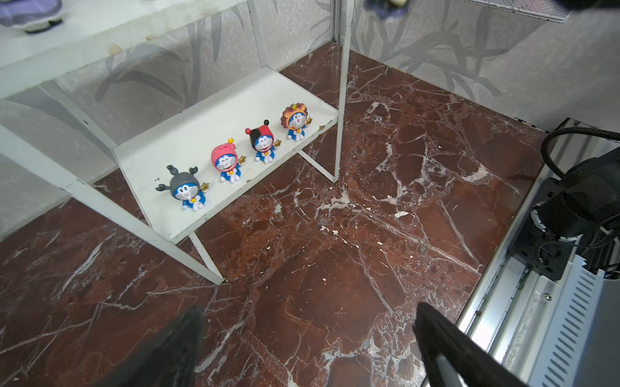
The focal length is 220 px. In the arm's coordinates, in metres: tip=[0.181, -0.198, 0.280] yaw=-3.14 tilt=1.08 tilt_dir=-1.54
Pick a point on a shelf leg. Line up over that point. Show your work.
Shelf leg: pixel (115, 211)
Going straight down, the gripper lands at: (318, 344)
Gap right in the picture ~ -0.164 m
Gap up in the picture ~ 0.081 m
Picture right, in the arm's axes = (cos(yaw), sin(yaw)) = (cos(-3.14), sin(-3.14)) = (-1.000, -0.002)
Picture up, in the arm's axes = (-sin(yaw), cos(yaw)) = (0.002, -1.000)
Move = gap right * picture right + gap up * picture up = -0.164 * (-1.000, -0.002) + 0.081 * (0.002, -1.000) = (0.164, -0.081) m
Target = tip + move = (0.181, -0.198) + (0.164, -0.081) = (0.345, -0.279) m
Length of the move = sqrt(0.164**2 + (-0.081)**2) = 0.183 m
Lined up before moving (within 0.02 m)? 0.183 >= 0.02, so no
